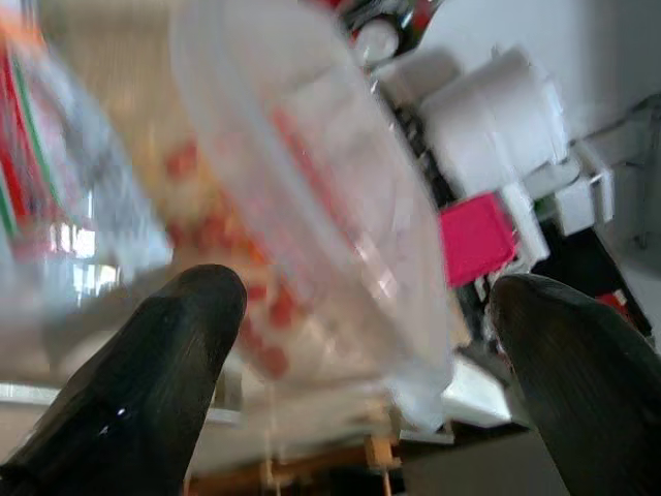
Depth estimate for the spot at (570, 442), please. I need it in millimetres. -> 70 millimetres
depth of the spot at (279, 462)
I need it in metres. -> 0.700 metres
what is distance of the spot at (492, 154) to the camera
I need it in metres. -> 0.641 metres
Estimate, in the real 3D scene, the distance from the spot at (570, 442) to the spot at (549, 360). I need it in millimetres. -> 14 millimetres
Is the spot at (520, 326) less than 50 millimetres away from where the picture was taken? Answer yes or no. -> no
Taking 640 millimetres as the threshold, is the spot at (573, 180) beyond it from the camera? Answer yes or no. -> yes
